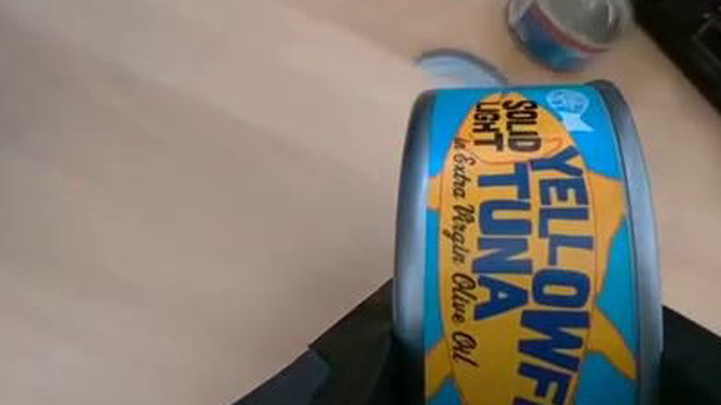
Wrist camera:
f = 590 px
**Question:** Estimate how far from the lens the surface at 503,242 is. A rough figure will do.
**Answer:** Approx. 7 cm.

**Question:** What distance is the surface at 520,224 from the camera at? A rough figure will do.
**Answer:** Approx. 8 cm.

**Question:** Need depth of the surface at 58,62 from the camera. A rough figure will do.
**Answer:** Approx. 17 cm.

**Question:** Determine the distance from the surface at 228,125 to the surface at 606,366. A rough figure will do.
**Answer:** Approx. 14 cm.

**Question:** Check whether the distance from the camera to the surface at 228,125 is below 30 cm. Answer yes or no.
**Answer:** Yes.

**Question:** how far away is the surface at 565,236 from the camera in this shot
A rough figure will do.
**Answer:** Approx. 7 cm.

